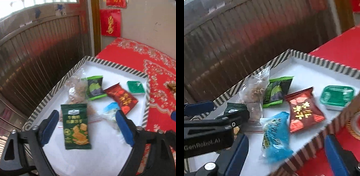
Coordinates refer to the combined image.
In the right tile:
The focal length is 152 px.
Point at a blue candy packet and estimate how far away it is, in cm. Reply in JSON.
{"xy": [276, 137], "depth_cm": 19.9}
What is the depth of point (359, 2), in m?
0.558
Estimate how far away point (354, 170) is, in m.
0.073
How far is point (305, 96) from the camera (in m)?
0.239
